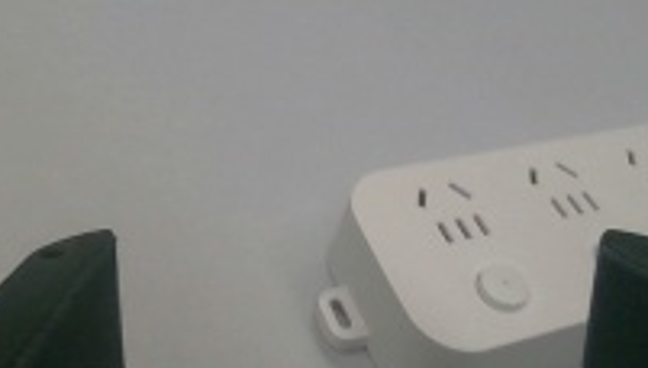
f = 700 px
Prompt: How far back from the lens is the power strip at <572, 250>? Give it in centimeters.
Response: Close to 21.4 centimeters.

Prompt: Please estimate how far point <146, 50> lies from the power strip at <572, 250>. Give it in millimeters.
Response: Roughly 184 millimeters in a straight line.

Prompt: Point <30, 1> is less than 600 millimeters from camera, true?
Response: Yes.

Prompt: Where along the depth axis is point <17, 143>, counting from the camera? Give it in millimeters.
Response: About 242 millimeters.

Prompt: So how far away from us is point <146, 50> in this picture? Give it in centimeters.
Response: Close to 29.3 centimeters.

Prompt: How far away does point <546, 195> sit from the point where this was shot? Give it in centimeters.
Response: I'd say 22.8 centimeters.

